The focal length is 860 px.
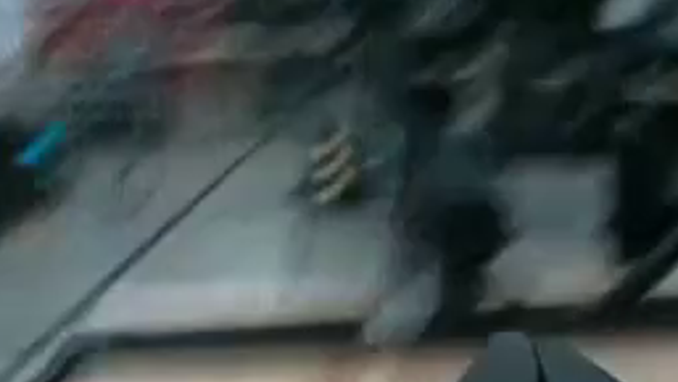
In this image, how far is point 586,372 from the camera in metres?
0.09

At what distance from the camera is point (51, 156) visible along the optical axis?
3876 millimetres

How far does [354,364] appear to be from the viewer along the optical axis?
712mm

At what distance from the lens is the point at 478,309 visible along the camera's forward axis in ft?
2.48

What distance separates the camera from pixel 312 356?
2.418ft
